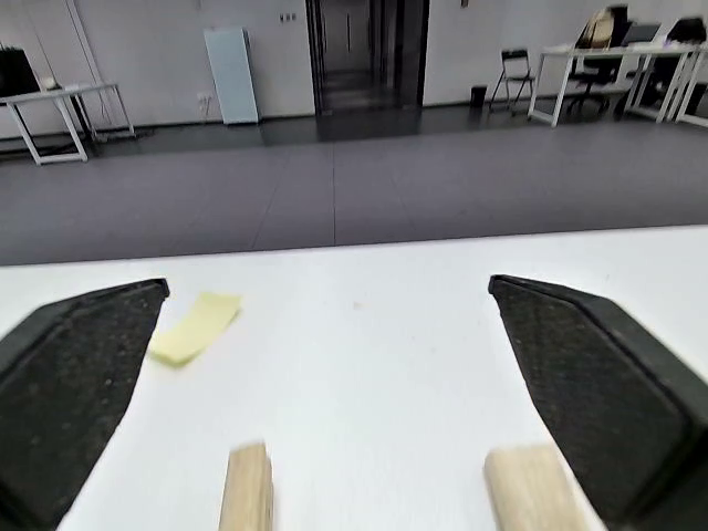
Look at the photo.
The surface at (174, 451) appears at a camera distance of 23.8 centimetres.
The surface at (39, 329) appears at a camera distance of 5.9 centimetres.
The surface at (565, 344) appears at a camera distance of 6.8 centimetres.
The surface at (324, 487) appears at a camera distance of 21.1 centimetres.
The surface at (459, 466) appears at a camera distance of 21.7 centimetres.
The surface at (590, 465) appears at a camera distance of 6.2 centimetres.
